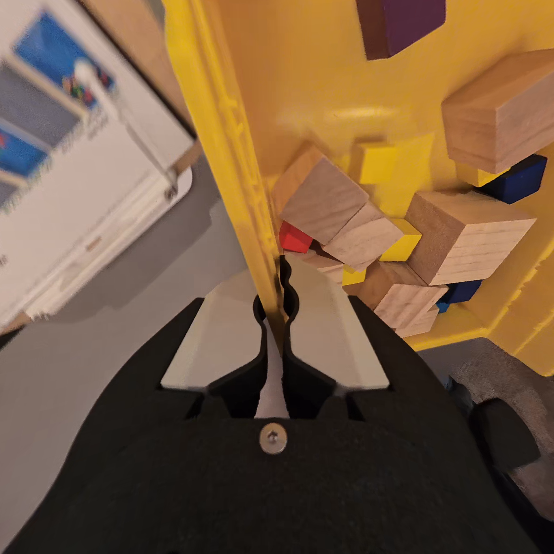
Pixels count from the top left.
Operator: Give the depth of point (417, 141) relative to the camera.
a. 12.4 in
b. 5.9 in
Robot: b
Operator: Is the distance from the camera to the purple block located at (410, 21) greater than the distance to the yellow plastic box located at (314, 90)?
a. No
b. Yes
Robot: a
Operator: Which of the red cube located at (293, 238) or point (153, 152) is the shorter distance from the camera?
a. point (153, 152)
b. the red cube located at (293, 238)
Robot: b
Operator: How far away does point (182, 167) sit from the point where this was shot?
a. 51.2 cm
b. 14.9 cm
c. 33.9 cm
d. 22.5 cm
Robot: d
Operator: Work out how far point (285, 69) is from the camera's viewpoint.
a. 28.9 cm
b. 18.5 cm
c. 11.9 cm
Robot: c
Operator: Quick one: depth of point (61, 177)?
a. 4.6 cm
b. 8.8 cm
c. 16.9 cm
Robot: c
